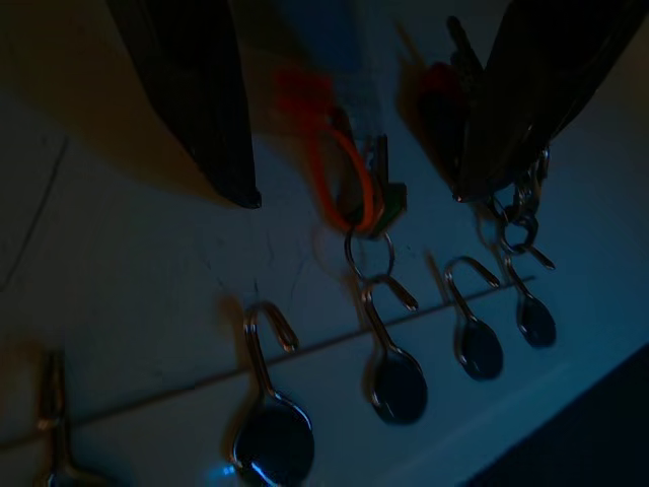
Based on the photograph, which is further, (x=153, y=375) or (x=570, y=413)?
(x=570, y=413)

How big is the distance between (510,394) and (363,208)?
0.305 feet

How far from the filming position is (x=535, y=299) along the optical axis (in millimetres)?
171

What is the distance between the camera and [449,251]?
0.506 feet

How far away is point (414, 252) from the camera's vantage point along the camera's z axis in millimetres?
143

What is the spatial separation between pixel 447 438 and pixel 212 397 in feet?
0.262

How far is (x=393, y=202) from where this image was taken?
0.119 meters

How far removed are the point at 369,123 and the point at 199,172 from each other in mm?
71

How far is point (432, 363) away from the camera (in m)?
0.132

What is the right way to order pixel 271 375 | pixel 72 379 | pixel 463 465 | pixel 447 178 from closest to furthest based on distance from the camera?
pixel 72 379 < pixel 271 375 < pixel 463 465 < pixel 447 178

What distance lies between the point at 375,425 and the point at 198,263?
2.67 inches

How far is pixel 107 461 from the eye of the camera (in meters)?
0.079

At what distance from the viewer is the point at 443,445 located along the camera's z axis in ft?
0.416

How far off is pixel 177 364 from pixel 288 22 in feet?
0.388

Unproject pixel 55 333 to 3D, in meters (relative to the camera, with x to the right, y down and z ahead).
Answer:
(-0.055, 0.016, 0.080)

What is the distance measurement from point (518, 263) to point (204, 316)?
14.2 cm

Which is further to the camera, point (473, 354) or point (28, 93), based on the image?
point (473, 354)

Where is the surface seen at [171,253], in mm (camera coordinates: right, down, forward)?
(-38, 0, 97)

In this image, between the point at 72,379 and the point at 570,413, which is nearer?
the point at 72,379

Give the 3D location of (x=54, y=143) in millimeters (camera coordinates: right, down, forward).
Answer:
(-61, -25, 89)

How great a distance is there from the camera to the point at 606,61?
0.068 metres

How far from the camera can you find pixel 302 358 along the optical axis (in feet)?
0.351

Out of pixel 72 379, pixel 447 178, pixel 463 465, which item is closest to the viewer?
pixel 72 379
